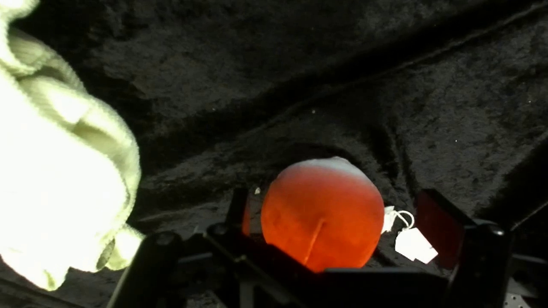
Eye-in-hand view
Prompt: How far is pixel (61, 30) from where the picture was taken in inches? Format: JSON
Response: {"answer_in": 6.5}

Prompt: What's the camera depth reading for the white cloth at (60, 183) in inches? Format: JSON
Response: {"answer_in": 6.3}

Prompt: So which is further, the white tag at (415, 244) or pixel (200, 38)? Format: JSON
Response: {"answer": "white tag at (415, 244)"}

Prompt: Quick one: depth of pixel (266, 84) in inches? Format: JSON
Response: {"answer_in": 7.3}

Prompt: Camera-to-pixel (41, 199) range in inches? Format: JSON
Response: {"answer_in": 6.5}

